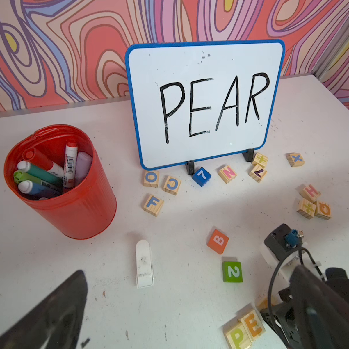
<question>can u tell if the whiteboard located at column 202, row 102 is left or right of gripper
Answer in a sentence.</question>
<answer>To center on the whiteboard located at column 202, row 102, the arm must translate right.</answer>
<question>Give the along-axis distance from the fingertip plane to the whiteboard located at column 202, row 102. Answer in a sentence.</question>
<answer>The whiteboard located at column 202, row 102 lies ahead of the gripper tips, along the gripper axis, by 32.9 cm.</answer>
